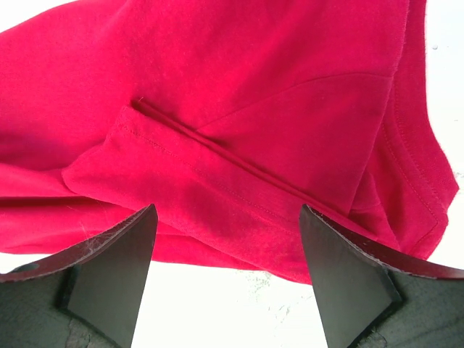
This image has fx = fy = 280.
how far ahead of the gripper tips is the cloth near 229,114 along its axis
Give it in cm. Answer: Approx. 5.9 centimetres.
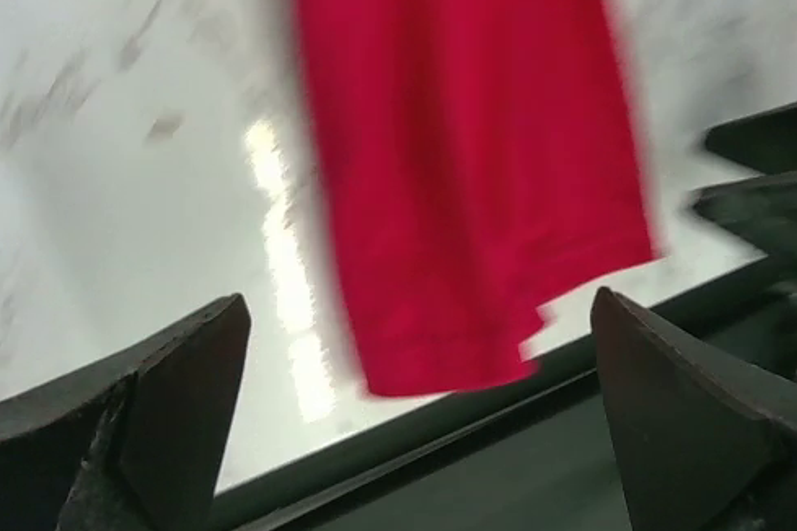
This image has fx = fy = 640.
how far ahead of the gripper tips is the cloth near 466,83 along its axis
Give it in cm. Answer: Approx. 12.0 centimetres.
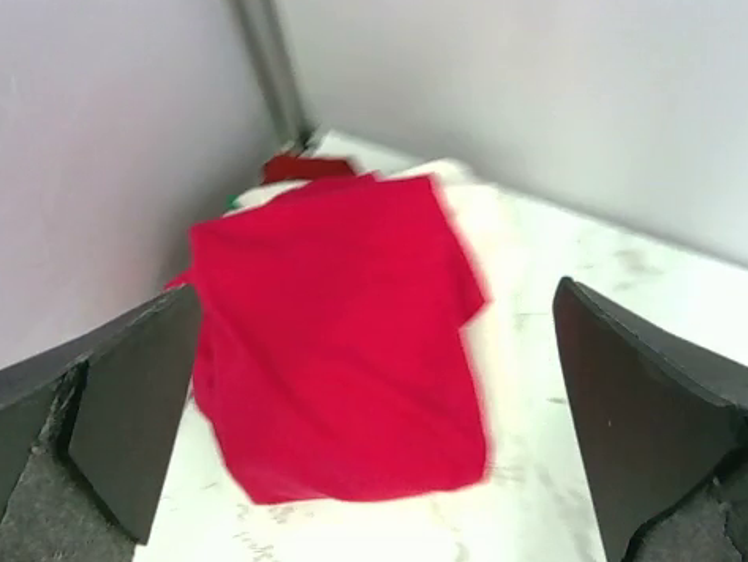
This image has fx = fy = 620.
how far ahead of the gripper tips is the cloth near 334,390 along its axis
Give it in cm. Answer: Approx. 10.6 centimetres.
